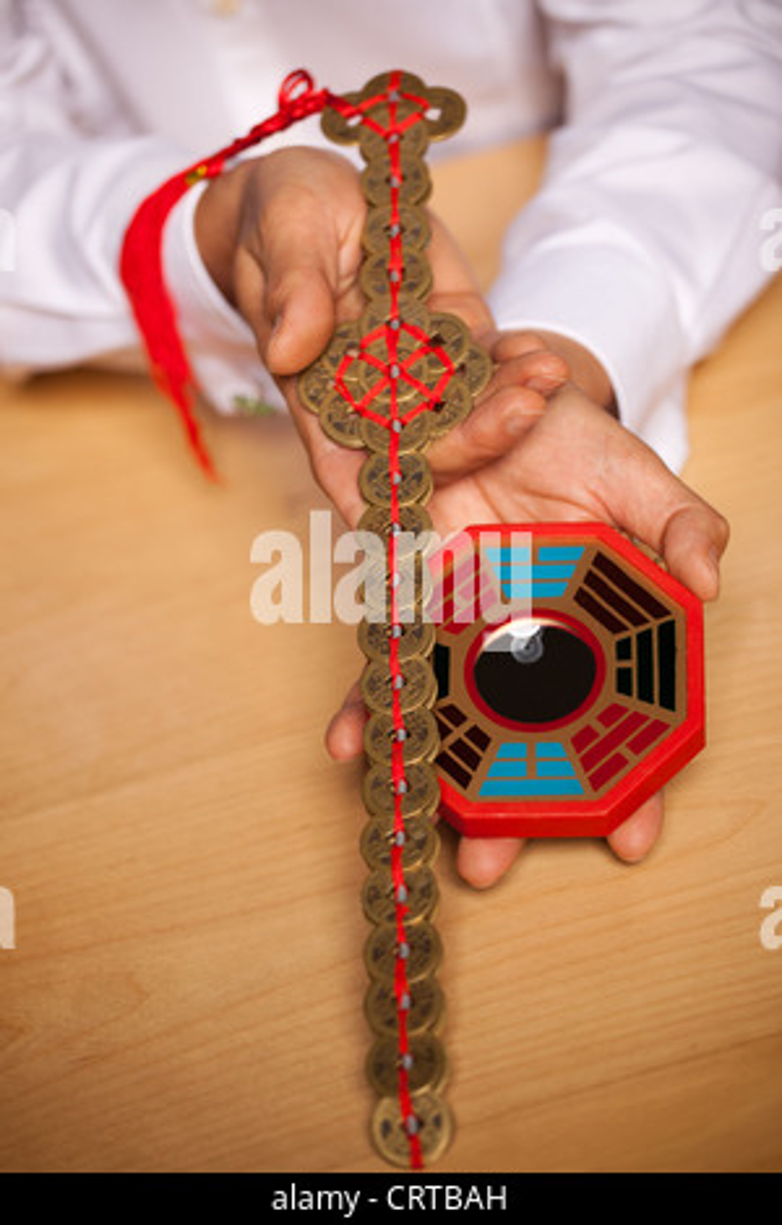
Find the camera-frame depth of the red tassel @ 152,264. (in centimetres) Around 72.3 cm.
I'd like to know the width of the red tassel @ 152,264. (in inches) Around 0.6 in.
